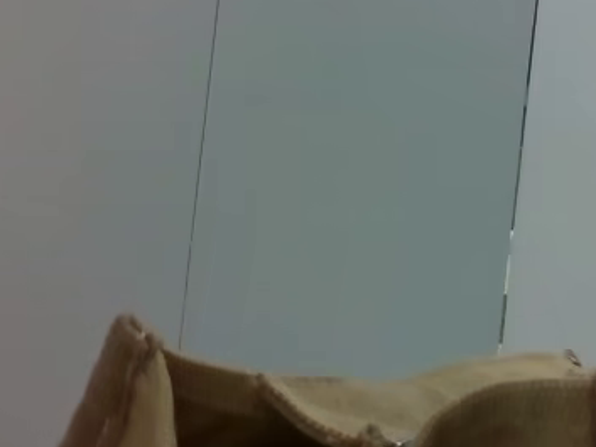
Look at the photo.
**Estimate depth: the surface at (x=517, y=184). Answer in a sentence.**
It's 94.1 cm away.

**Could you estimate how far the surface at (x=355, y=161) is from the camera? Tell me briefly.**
73.6 cm, roughly.

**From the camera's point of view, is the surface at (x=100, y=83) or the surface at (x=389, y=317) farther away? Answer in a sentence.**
The surface at (x=389, y=317) is further away.

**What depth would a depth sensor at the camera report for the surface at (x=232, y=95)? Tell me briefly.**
Close to 62.9 cm.

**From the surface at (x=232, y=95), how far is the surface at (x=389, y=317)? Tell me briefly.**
Best guess: 25.3 cm.

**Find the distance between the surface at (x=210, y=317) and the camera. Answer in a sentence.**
That's 63.7 cm.

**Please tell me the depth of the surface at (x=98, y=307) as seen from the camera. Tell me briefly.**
About 56.1 cm from the camera.

